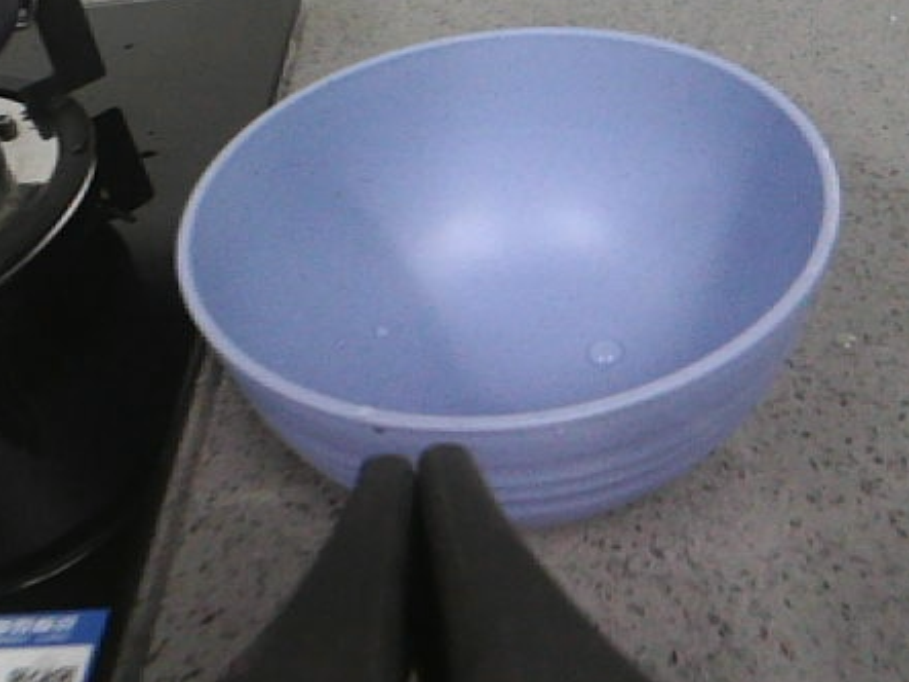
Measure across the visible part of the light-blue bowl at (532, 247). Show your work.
True size ≈ 14.4 cm
Edge pixels: (194, 193), (799, 327)
Size in the image = sqrt((799 - 194)^2 + (327 - 193)^2) = 620 px
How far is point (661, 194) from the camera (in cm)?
28.3
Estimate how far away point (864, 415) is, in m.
0.260
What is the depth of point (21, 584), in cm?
25.1
